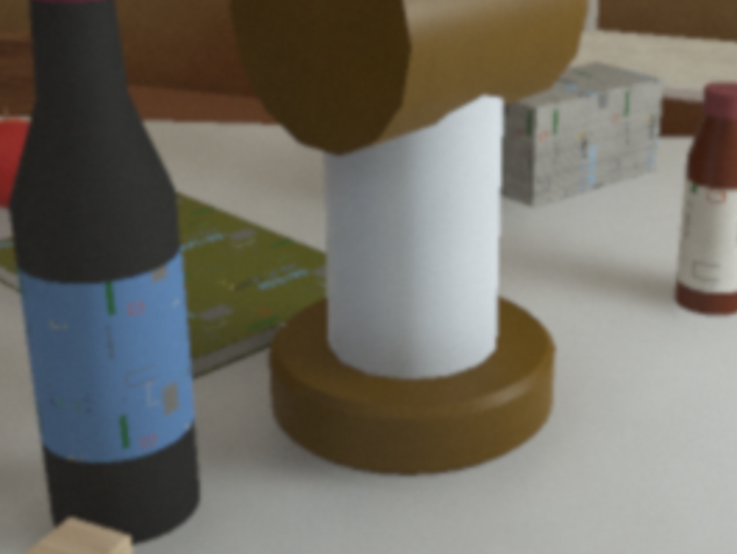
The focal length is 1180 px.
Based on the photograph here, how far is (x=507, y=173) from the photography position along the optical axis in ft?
2.754

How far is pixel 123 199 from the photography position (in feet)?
1.436

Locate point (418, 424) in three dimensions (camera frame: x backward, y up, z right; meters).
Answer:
(-0.513, -0.063, 0.022)

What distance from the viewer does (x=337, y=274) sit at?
0.537 meters

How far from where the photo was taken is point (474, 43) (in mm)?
463

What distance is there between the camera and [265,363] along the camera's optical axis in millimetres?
628

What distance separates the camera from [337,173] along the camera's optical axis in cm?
51.5

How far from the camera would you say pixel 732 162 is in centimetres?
62.7

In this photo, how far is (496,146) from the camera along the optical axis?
1.691 ft

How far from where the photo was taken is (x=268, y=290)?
2.235 feet

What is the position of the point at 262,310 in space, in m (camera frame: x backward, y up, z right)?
(-0.658, -0.018, -0.056)
